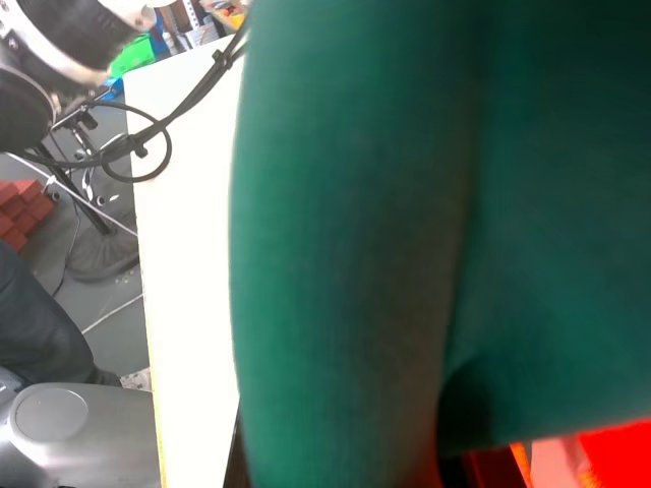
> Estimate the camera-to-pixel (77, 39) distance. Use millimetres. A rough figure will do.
249 millimetres.
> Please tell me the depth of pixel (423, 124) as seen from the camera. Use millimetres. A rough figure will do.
52 millimetres.
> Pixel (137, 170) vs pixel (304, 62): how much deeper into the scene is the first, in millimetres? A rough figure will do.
346 millimetres.
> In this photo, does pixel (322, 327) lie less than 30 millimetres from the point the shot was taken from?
Nope.
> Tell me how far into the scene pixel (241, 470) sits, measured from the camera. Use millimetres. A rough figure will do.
61 millimetres.
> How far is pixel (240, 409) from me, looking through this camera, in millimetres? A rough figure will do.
60 millimetres.
